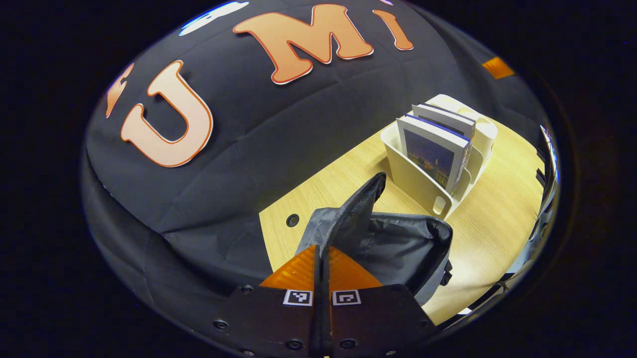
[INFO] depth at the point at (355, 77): 40.0 cm
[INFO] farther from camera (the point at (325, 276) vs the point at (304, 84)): the point at (304, 84)
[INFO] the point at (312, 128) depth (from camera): 49.4 cm
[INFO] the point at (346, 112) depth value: 50.0 cm
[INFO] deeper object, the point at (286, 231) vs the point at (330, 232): the point at (286, 231)
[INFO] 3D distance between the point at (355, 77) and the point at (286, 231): 64.8 cm
